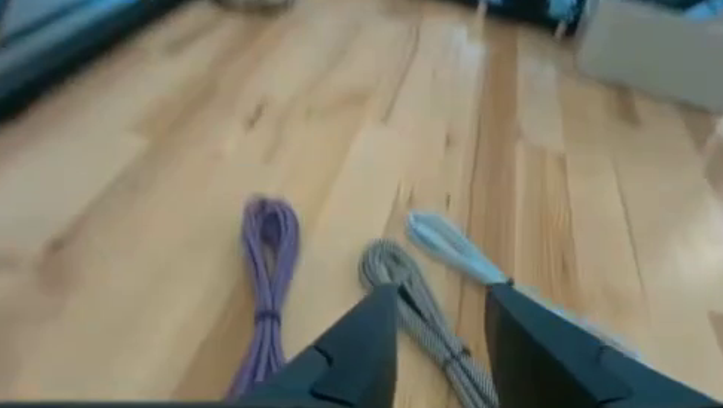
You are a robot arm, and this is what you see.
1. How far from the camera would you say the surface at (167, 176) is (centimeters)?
32.9
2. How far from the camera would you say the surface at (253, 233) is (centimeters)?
28.2
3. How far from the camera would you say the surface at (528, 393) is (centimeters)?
7.7
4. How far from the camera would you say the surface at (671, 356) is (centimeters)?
26.6
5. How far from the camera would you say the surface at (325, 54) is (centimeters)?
48.7
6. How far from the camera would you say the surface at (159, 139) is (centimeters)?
35.8
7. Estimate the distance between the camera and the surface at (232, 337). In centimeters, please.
24.7
